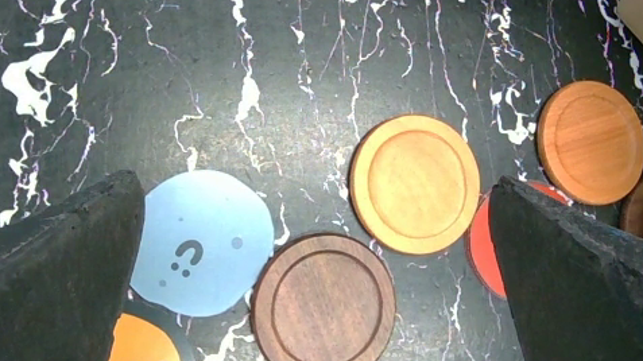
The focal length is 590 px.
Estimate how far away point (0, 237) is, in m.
0.10
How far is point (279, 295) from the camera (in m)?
0.34
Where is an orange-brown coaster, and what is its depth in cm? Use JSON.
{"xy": [589, 135], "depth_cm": 42.0}
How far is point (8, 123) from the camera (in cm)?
32.3
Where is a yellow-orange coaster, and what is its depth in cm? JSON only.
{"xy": [415, 177], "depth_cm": 37.8}
